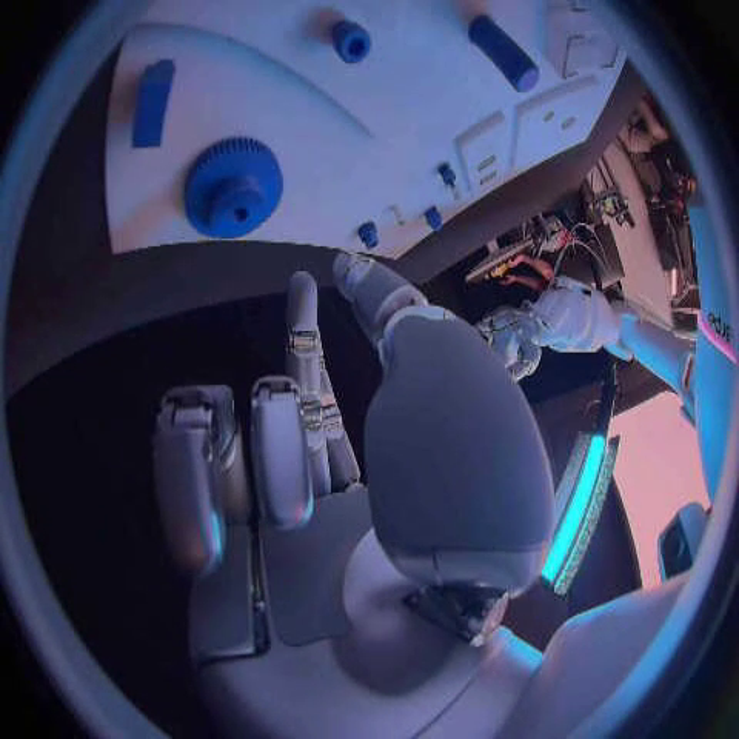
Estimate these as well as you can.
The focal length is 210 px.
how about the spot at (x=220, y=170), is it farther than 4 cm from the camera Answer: Yes
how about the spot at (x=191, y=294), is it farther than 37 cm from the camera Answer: No
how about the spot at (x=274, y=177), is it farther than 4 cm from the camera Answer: Yes
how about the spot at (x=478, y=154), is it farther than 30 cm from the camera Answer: No
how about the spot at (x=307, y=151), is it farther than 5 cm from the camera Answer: Yes
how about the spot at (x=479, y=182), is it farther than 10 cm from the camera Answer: Yes
